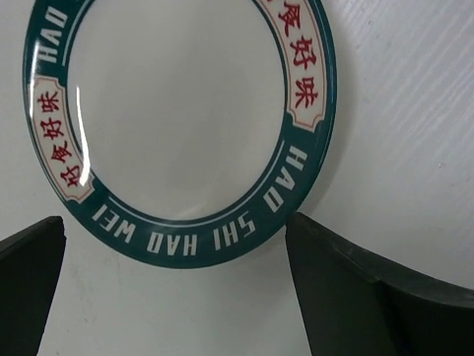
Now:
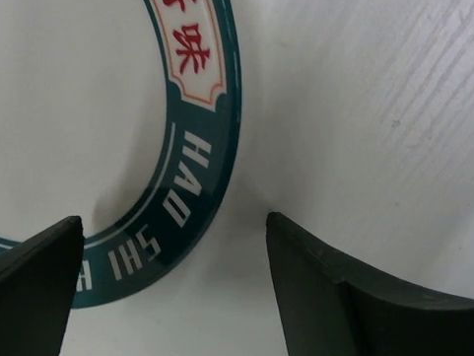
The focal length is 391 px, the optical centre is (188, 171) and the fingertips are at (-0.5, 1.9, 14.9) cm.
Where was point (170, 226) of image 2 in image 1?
[266, 212]
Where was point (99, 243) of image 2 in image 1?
[209, 222]
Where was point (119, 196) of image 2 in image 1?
[232, 189]
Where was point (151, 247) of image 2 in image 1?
[248, 227]
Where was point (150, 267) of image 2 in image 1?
[243, 242]
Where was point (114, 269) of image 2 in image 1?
[216, 242]
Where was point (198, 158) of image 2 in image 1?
[296, 164]
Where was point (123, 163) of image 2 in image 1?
[241, 165]
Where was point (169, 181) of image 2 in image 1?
[272, 181]
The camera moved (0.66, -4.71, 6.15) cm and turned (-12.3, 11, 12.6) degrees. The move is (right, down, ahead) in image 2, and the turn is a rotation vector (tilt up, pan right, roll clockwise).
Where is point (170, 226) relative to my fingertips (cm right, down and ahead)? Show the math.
Match in image 1: (266, 212)
Lens distortion: small
With the camera's turn undone = (266, 212) rotated by (12.3, -11, -12.6) degrees = (188, 119)
Parallax in y = 119 - 226 = -107 px
Pixels from centre = 119 - 171 = -52 px
Depth = (focal length * move down - pixels from centre * move ahead) / parallax = (391 * (-4.71) - (-52) * 6.15) / (-107) = (-1841.61 - (-319.8)) / (-107) = -1521.81 / (-107) = 14.2 cm
Right of the camera = (x - centre x) * depth / focal length = (170 - 188) * 14.2 / 391 = -0.7 cm
Down from the camera = (y - centre y) * depth / focal length = (226 - 171) * 14.2 / 391 = 2.0 cm
Offset = (right, down, depth) - fingertips = (-0.7, 2.0, 14.2) - (-0.5, 1.9, 14.9) = (-0.2, 0.1, -0.7) cm
Would the fingertips close on that exact spot? yes
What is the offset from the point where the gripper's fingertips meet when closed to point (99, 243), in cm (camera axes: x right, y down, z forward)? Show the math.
Match in image 1: (209, 222)
Lens distortion: small
With the camera's turn undone = (209, 222) rotated by (12.3, -11, -12.6) degrees = (135, 141)
Parallax in y = 141 - 243 = -102 px
Pixels from centre = 141 - 171 = -30 px
Depth = (focal length * move down - pixels from centre * move ahead) / parallax = (391 * (-4.71) - (-30) * 6.15) / (-102) = (-1841.61 - (-184.5)) / (-102) = -1657.11 / (-102) = 16.2 cm
Right of the camera = (x - centre x) * depth / focal length = (99 - 188) * 16.2 / 391 = -3.7 cm
Down from the camera = (y - centre y) * depth / focal length = (243 - 171) * 16.2 / 391 = 3.0 cm
Offset = (right, down, depth) - fingertips = (-3.7, 3.0, 16.2) - (-0.5, 1.9, 14.9) = (-3.2, 1.1, 1.3) cm
Would the fingertips close on that exact spot? maybe
